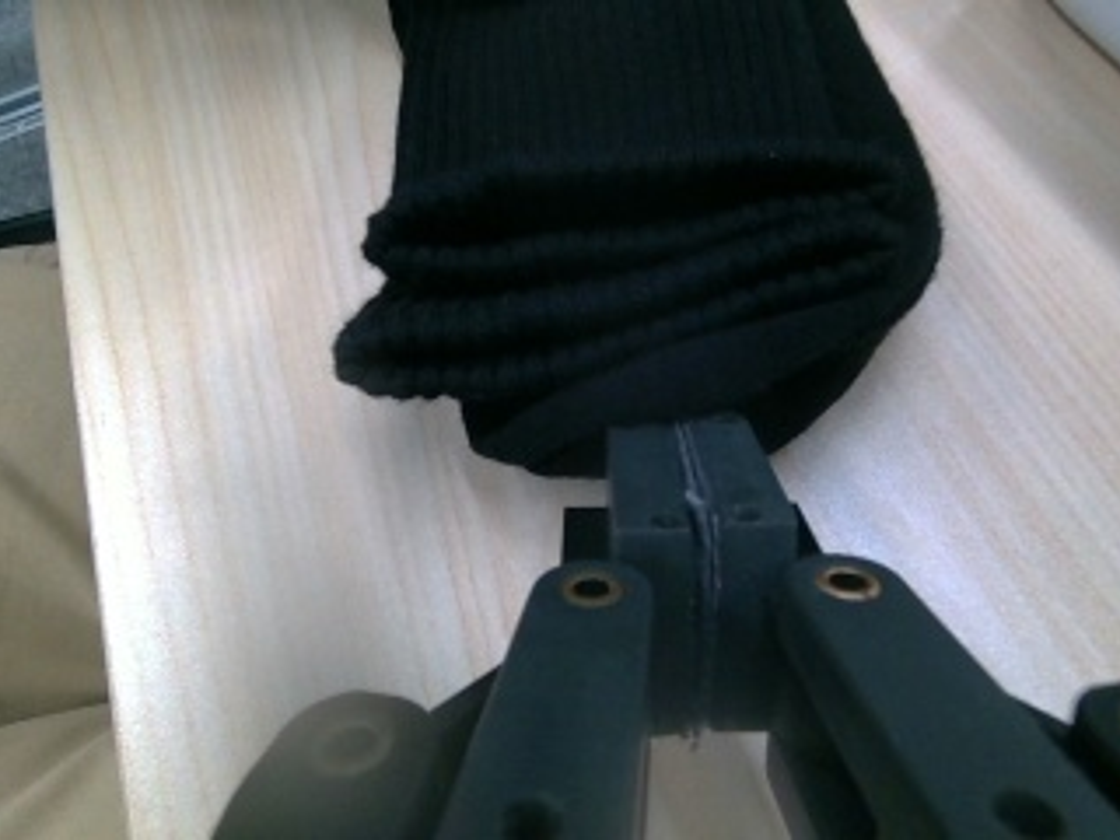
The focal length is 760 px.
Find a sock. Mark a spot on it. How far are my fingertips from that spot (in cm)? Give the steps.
Where the fingertips would meet: pixel (664, 463), depth ≈ 11.2 cm
Sock: pixel (635, 173), depth ≈ 9.8 cm
Forward = object depth - fingertip depth = 9.8 - 11.2 = -1.4 cm
Right of the fingertips ≈ -0.5 cm
Down from the fingertips ≈ -3.8 cm
Distance = sqrt(forward^2 + right^2 + down^2) = sqrt((-1.4)^2 + (-0.5)^2 + (-3.8)^2) = 4.1 cm
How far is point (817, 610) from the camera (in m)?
0.06
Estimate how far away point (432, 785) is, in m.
0.05
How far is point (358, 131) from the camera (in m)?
0.16
